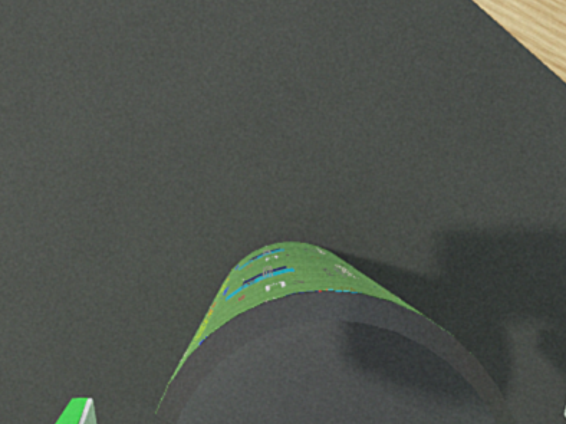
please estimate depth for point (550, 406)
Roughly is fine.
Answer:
Around 20 centimeters.
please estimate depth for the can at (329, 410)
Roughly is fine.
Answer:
Around 8 centimeters.
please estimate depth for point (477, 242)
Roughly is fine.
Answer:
Around 20 centimeters.
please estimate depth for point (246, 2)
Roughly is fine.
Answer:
Around 20 centimeters.
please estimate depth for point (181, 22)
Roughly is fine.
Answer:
Around 20 centimeters.
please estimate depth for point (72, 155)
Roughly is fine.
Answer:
Around 19 centimeters.
